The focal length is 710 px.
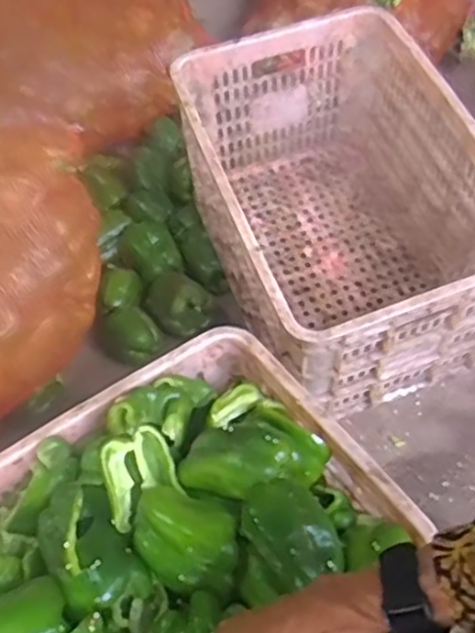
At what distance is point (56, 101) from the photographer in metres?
1.448

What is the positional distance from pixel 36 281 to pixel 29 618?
494 mm

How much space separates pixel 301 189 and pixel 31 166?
56.5 cm

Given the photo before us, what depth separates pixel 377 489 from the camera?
69.7 centimetres

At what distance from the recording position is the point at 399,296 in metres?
1.238

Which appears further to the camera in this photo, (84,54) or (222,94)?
(84,54)

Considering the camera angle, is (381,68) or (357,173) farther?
(357,173)

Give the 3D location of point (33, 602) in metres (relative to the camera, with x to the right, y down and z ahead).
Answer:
(-0.168, 0.236, 0.598)

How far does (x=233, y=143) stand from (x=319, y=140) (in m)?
0.209

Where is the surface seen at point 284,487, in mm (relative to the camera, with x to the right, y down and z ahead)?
(43, 154, 643)

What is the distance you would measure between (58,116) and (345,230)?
2.080ft

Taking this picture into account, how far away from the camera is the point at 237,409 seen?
0.777 metres

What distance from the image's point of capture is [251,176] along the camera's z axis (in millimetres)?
1402

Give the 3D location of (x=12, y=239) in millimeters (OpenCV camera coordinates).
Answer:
(-305, -105, 969)

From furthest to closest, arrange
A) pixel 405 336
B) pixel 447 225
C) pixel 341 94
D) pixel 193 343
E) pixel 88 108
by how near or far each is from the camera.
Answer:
pixel 88 108, pixel 341 94, pixel 447 225, pixel 405 336, pixel 193 343

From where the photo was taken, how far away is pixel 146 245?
1.320m

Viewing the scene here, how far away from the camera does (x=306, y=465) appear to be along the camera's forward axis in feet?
2.404

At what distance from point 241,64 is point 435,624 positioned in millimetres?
999

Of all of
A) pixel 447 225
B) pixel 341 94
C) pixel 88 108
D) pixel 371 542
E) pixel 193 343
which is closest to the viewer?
pixel 371 542

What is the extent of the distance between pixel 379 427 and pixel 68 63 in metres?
1.006

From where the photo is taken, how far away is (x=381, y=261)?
1271 mm

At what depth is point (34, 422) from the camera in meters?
1.118

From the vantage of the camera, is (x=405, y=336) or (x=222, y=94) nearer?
(x=405, y=336)
